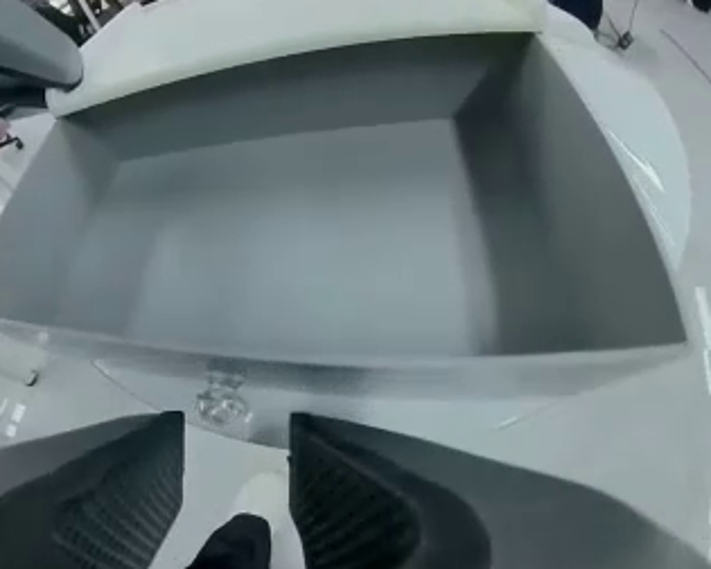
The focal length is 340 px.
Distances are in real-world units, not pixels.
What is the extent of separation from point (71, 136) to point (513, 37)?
23.7 cm

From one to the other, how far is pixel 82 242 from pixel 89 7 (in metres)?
3.573

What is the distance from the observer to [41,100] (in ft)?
0.376

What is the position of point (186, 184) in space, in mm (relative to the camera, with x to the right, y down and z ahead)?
(-94, -57, 171)

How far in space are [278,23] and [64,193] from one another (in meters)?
0.149

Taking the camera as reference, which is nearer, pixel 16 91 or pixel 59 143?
pixel 16 91

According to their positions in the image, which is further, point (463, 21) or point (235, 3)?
point (235, 3)

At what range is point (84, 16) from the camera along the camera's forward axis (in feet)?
6.359

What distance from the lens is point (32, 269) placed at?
12.1 centimetres

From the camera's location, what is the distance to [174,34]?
134 mm

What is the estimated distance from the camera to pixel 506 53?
14.2cm

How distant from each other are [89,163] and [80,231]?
1.75 inches

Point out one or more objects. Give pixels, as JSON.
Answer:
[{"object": "empty tray", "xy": [303, 235]}, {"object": "small knob", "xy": [224, 400]}]

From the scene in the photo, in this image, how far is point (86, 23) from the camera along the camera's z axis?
200.4 cm

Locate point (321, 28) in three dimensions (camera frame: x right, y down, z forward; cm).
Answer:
(-0.7, -10.1, 11.5)

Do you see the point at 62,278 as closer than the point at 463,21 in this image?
No

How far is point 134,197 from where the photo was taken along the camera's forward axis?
0.553ft

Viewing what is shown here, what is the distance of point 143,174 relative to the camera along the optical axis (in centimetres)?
17.6
